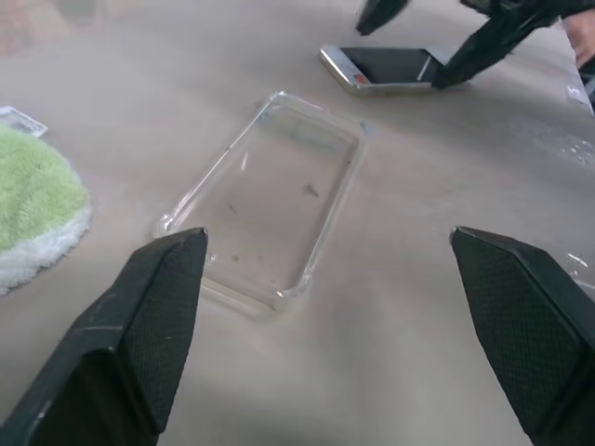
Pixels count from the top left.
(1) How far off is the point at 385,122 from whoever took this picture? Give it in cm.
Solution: roughly 22.0cm
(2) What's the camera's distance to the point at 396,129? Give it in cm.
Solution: roughly 21.8cm
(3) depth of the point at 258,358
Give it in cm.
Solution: roughly 11.4cm
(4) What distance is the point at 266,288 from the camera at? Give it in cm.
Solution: roughly 13.0cm
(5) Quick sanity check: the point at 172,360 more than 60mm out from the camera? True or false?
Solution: true
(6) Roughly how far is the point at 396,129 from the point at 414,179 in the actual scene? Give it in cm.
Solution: roughly 4.3cm
